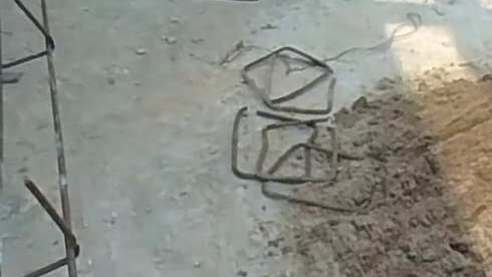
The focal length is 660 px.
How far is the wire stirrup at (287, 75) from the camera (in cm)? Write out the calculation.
Edge pixels: (242, 80), (335, 80)
Physical size ~ 10.5 cm
Apparent size = 335 - 242 = 93 px
Depth = focal length * physical size / apparent size = 660 * 10.5 / 93 = 74.5 cm
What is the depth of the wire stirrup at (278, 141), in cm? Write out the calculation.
Edge pixels: (230, 145), (338, 145)
Physical size ~ 10.6 cm
Apparent size = 338 - 230 = 108 px
Depth = focal length * physical size / apparent size = 660 * 10.6 / 108 = 64.8 cm
